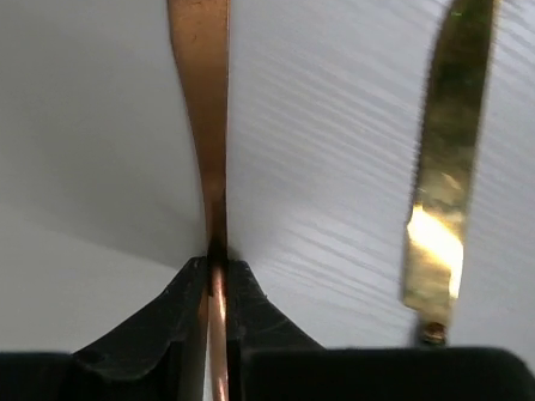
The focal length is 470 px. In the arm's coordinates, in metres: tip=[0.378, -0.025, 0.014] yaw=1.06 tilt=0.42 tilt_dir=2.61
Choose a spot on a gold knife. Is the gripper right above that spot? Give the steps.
Gold knife: at (458, 73)
Spot straight below the gripper: (216, 269)
Gap right in the picture ≈ 0.065 m
Gap up in the picture ≈ 0.060 m
Picture right, in the arm's axes = (cos(yaw), sin(yaw)) = (cos(1.06), sin(1.06)) = (0.489, 0.872)
Picture up, in the arm's axes = (-sin(yaw), cos(yaw)) = (-0.872, 0.489)
Move = gap right · picture right + gap up · picture up = 0.065 · (0.489, 0.872) + 0.060 · (-0.872, 0.489) = (-0.021, 0.086) m
Target = tip + move = (0.378, -0.025) + (-0.021, 0.086) = (0.357, 0.061) m
Length of the move = √((-0.021)² + 0.086²) = 0.089 m
Lined up (within 0.02 m)? 0.089 ≥ 0.02, so no
